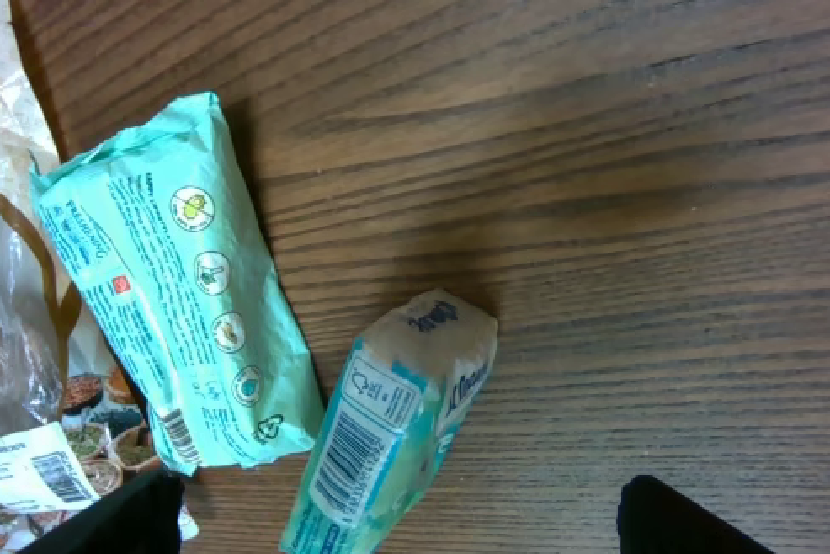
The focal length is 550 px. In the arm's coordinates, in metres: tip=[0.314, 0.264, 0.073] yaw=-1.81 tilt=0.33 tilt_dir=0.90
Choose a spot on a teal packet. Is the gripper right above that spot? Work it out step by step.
Teal packet: at (421, 361)
Where the gripper would land: (466, 397)
Error right in the image: about -0.008 m
Error up in the image: about 0.012 m
Image right, in the arm's axes = (cos(yaw), sin(yaw)) = (cos(-1.81), sin(-1.81)) = (-0.237, -0.972)
Image up, in the arm's axes = (-sin(yaw), cos(yaw)) = (0.972, -0.237)
Move = error right * image right + error up * image up = -0.008 * (-0.237, -0.972) + 0.012 * (0.972, -0.237) = (0.014, 0.005) m
Goal = tip + move = (0.314, 0.264) + (0.014, 0.005) = (0.328, 0.269) m
Length of the move = sqrt(0.014^2 + 0.005^2) = 0.015 m
Lined up (within 0.02 m)? 0.015 < 0.02, so yes
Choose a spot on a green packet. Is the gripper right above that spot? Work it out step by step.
Green packet: at (143, 209)
Where the gripper would land: (466, 397)
Error right in the image: about -0.101 m
Error up in the image: about 0.040 m
Image right, in the arm's axes = (cos(yaw), sin(yaw)) = (cos(-1.81), sin(-1.81)) = (-0.237, -0.972)
Image up, in the arm's axes = (-sin(yaw), cos(yaw)) = (0.972, -0.237)
Move = error right * image right + error up * image up = -0.101 * (-0.237, -0.972) + 0.040 * (0.972, -0.237) = (0.063, 0.089) m
Goal = tip + move = (0.314, 0.264) + (0.063, 0.089) = (0.377, 0.353) m
Length of the move = sqrt(0.063^2 + 0.089^2) = 0.109 m
Lined up (within 0.02 m)? 0.109 >= 0.02, so no
